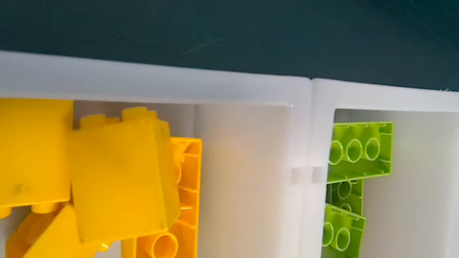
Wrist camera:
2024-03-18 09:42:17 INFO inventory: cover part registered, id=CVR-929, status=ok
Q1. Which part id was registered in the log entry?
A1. CVR-929

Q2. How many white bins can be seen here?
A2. Two

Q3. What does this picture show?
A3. It shows toy building bricks sorted by colour into white plastic containers, with yellow in one and green in the other.

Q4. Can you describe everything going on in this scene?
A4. Two white plastic bins sit side by side against a dark surface. The one on the left holds yellow toy building bricks, and the one on the right holds bright green ones. Some of the bricks are turned so their hollow undersides show.

